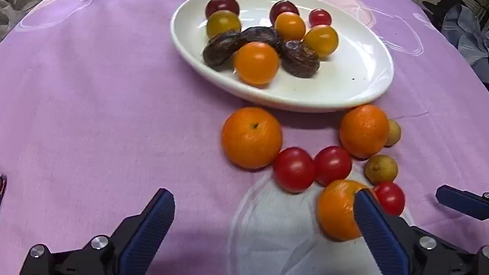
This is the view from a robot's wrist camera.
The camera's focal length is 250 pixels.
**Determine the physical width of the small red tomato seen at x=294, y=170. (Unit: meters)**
approx. 0.028 m

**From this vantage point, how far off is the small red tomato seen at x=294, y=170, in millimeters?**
approx. 162 mm

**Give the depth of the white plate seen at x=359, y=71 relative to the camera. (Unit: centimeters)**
approx. 26.8 cm

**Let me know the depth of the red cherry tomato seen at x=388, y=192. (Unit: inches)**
approx. 6.3 in

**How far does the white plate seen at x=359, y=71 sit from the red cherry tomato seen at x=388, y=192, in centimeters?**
approx. 15.8 cm

